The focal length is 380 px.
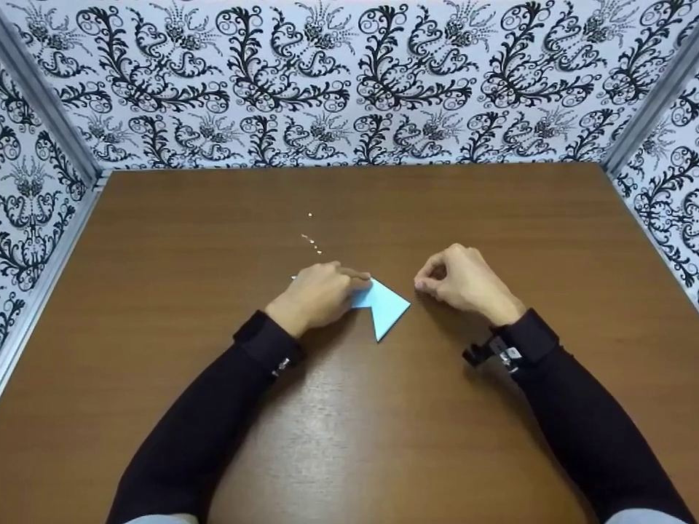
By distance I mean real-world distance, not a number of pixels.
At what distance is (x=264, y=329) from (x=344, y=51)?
0.503 meters

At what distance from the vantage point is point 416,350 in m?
0.593

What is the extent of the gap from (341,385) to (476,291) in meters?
0.232

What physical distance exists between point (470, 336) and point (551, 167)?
511 mm

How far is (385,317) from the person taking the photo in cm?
62.3

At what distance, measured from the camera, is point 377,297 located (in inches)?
25.53

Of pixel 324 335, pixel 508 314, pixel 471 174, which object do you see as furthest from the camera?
pixel 471 174

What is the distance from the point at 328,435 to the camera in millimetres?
513

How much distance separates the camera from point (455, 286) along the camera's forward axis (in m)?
0.542

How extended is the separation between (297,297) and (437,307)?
0.813ft

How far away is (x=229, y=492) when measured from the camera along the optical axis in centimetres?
47.1

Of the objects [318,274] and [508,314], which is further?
[318,274]

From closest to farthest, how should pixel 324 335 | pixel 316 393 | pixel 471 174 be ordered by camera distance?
pixel 316 393
pixel 324 335
pixel 471 174

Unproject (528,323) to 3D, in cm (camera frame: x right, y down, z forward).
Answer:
(22.2, 7.7, 48.7)

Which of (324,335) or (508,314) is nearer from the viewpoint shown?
(508,314)

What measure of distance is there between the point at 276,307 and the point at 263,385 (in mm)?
105

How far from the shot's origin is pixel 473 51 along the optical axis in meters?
0.689

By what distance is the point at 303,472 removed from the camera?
483 millimetres

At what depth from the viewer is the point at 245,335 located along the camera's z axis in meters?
0.494

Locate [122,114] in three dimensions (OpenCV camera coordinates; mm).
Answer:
(-469, -303, 758)

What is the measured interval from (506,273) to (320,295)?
36.3cm

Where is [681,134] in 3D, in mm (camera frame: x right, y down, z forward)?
(628, -242, 751)

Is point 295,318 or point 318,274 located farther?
point 318,274
